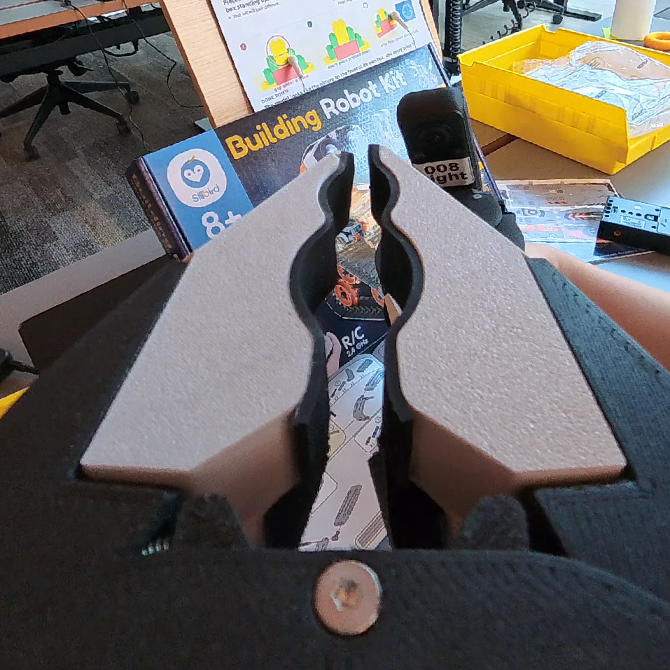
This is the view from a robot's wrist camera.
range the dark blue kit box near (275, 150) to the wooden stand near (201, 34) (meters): 0.136
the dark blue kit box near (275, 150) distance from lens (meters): 0.451
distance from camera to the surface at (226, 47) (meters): 0.483
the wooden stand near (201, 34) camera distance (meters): 0.466
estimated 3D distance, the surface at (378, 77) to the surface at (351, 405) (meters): 0.298
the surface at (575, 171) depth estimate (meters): 0.713
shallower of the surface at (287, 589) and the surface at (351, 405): surface at (287, 589)
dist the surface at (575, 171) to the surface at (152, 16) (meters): 1.428
